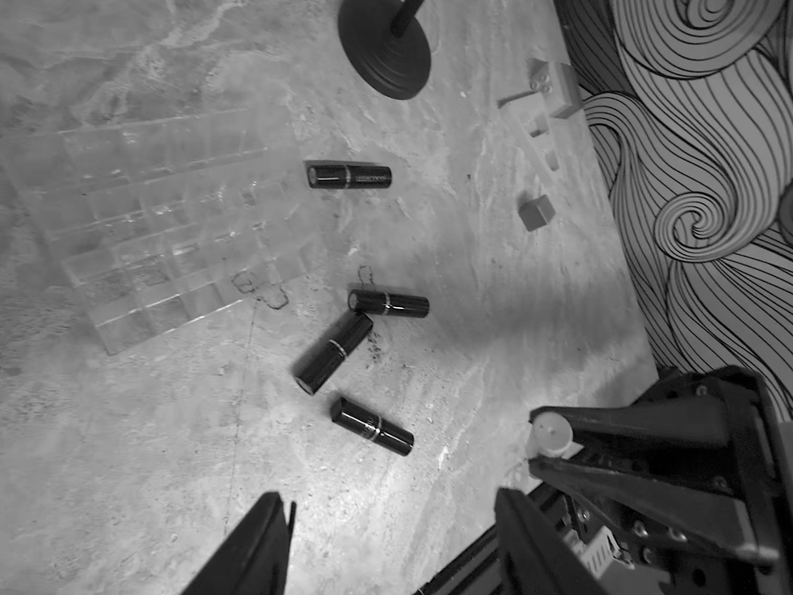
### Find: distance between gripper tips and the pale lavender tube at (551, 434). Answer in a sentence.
The pale lavender tube at (551, 434) is 5.0 inches away.

